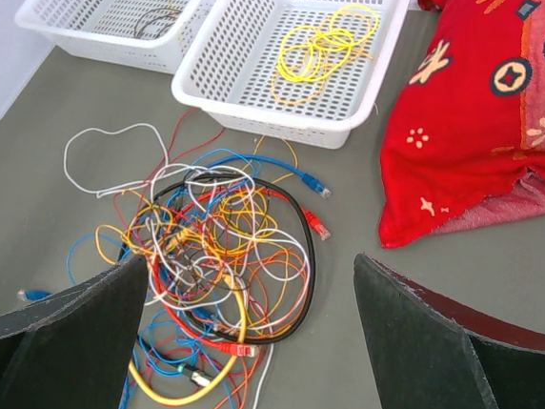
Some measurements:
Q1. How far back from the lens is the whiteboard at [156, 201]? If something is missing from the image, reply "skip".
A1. skip

